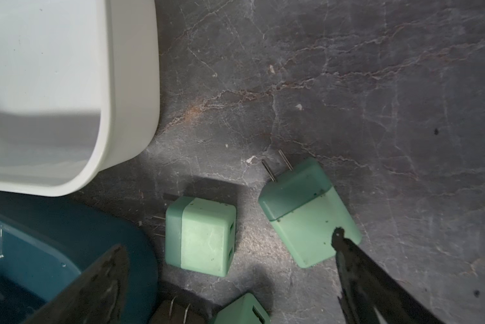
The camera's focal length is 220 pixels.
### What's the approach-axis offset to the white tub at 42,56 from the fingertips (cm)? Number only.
15.2

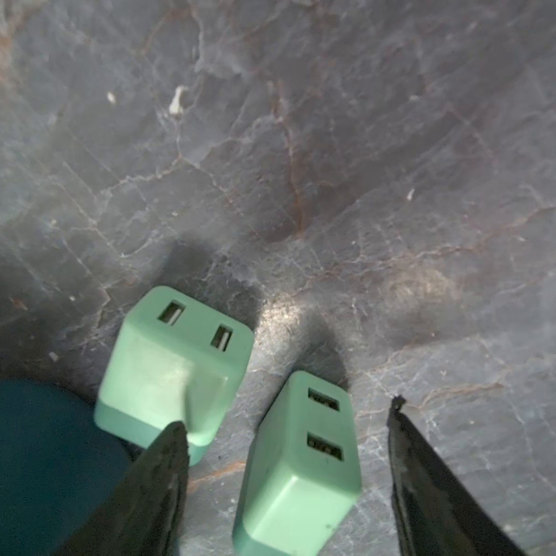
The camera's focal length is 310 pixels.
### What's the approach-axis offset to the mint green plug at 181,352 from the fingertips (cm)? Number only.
1.0

